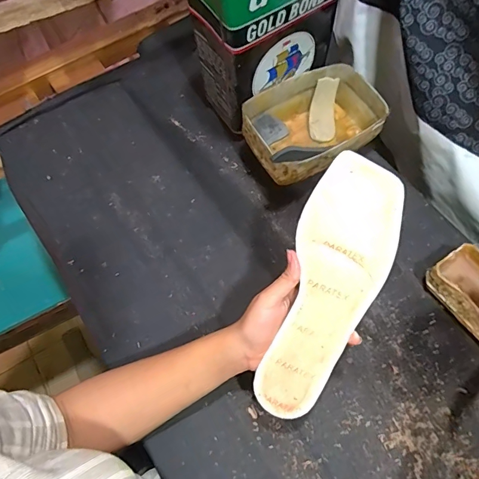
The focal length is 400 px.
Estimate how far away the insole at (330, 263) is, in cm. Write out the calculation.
Opposite edges: (371, 160), (285, 419)
Actual size ≈ 25.3 cm
Size in the image = √((371 - 285)² + (419 - 160)²) = 273 px
Depth = focal length · actual size / size in the image = 400 · 25.3 / 273 = 37.1 cm
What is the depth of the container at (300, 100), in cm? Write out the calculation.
Opposite edges: (254, 155), (370, 85)
Actual size ≈ 19.0 cm
Size in the image = √((370 - 254)² + (155 - 85)²) = 135 px
Depth = focal length · actual size / size in the image = 400 · 19.0 / 135 = 56.3 cm
